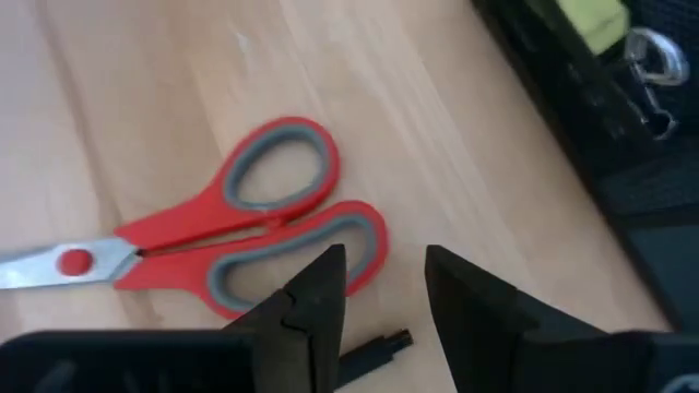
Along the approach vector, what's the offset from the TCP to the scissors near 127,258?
About 2.2 centimetres, forward only.
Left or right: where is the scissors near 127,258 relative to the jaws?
Left for the scissors near 127,258.
